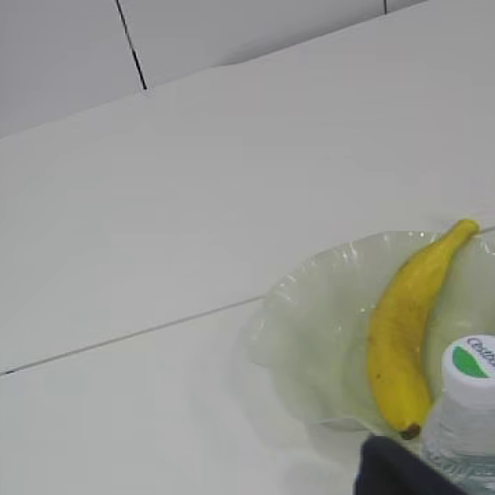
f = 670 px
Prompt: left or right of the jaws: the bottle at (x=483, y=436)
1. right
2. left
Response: 1

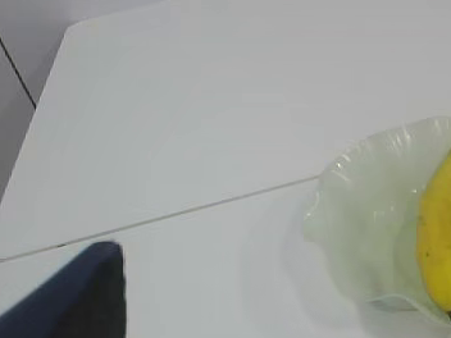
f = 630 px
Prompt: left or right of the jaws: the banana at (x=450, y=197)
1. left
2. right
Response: 2

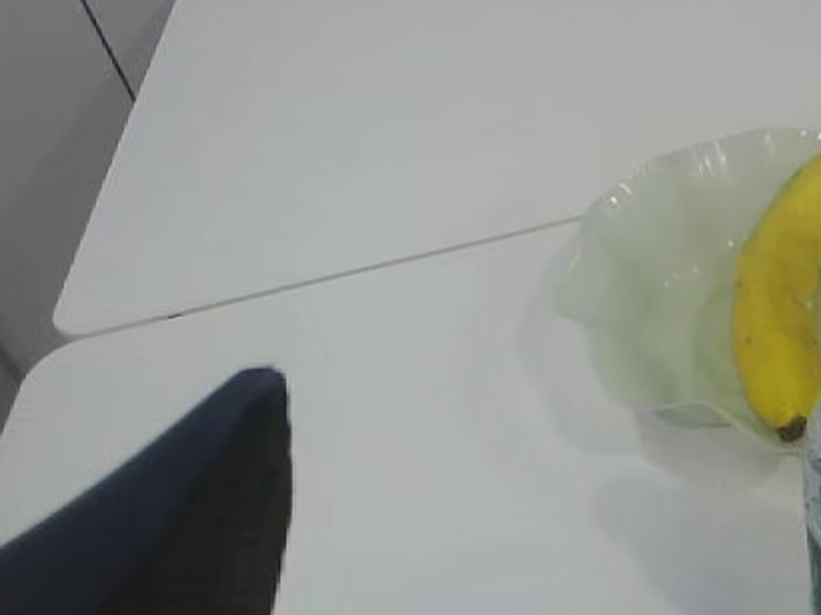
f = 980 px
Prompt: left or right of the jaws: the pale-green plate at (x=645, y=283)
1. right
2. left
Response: 1

